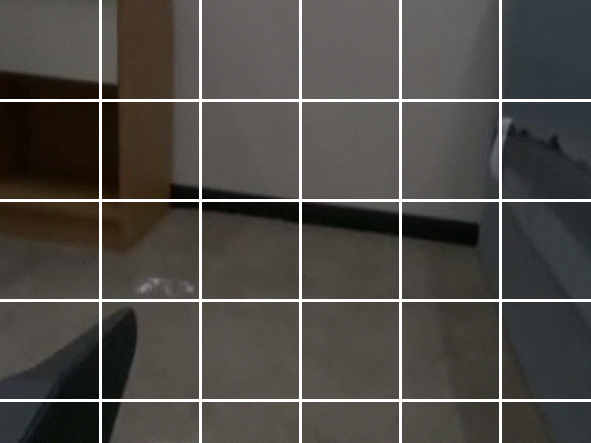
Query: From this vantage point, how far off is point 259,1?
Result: 1.49 m
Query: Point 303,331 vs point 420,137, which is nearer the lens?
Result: Point 303,331
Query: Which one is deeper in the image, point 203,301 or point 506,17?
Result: Point 506,17
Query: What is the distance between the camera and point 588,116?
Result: 1.25 m
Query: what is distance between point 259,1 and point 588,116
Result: 0.80 m
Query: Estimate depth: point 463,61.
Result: 1.45 m
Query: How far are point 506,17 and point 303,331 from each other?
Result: 0.74 m
